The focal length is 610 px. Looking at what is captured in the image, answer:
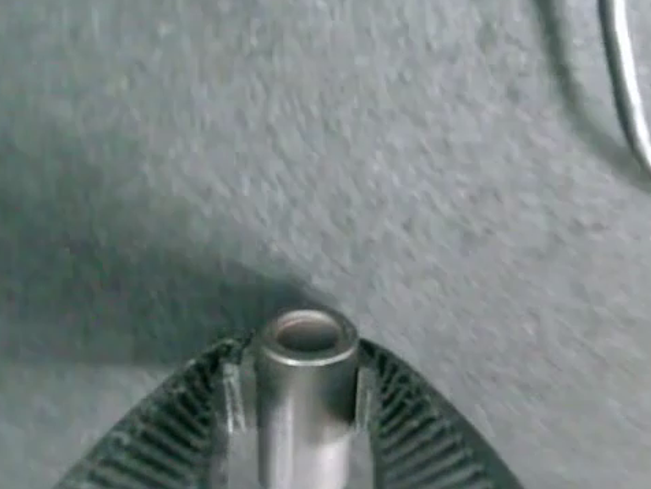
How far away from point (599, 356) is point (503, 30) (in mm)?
86

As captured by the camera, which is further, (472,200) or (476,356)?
(476,356)

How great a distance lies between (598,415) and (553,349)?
0.099ft

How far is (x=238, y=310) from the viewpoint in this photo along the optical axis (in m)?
0.129

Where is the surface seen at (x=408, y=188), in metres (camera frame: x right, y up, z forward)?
(0.016, 0.011, 0.118)

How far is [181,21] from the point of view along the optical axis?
0.320 ft

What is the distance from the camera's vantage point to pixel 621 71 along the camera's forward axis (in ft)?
0.354

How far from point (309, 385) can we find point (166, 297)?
35 mm

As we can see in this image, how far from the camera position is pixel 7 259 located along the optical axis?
0.383 ft

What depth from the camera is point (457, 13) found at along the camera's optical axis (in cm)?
10.1

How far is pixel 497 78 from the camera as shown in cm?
10.8

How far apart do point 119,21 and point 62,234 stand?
0.041m

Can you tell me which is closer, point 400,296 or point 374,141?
point 374,141

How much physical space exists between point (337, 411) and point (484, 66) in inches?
2.74

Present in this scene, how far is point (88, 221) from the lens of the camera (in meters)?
0.114

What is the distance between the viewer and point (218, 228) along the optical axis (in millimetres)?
118

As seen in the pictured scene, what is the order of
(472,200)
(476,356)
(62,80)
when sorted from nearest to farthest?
(62,80)
(472,200)
(476,356)

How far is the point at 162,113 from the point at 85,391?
0.222 ft

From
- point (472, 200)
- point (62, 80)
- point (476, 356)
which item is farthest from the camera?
point (476, 356)

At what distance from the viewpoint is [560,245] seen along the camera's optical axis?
12.9cm

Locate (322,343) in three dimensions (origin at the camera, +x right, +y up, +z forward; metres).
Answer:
(-0.001, -0.020, 0.124)

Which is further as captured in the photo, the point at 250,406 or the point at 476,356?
the point at 476,356

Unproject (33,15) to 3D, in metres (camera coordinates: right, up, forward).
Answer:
(-0.044, 0.034, 0.095)
